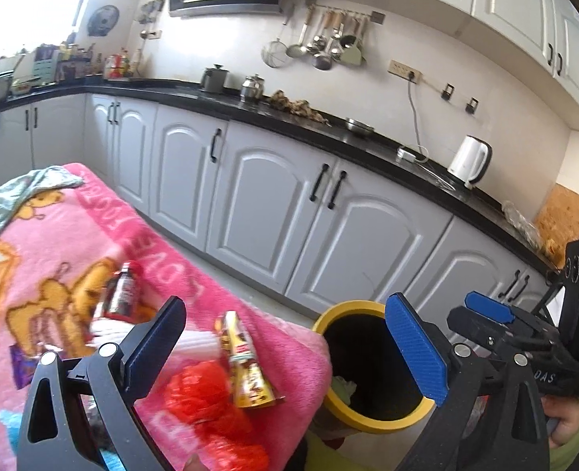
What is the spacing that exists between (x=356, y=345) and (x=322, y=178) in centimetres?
48.3

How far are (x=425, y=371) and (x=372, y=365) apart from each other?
526 mm

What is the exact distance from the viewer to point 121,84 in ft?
2.943

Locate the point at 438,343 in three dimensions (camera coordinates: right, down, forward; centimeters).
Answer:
(5.7, 4.1, 7.4)

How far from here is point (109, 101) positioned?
0.929 m

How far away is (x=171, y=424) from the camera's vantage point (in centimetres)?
16.2

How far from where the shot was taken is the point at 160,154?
939 millimetres

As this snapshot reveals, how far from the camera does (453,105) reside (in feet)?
2.880

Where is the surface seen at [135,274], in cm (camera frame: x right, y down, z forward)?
(-19.7, 5.1, 26.9)

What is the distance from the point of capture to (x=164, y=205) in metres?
1.055

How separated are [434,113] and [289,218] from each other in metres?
0.895

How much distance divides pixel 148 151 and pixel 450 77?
150.4 cm

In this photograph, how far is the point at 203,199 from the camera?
0.944 meters

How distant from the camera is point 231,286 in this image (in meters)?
1.069

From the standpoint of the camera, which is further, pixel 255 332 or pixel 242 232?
pixel 242 232

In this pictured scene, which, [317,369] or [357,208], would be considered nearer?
[317,369]

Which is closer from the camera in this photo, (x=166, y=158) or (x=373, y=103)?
(x=166, y=158)

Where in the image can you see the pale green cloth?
(0, 206)

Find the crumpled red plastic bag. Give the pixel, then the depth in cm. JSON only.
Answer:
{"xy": [211, 410], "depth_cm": 15.1}
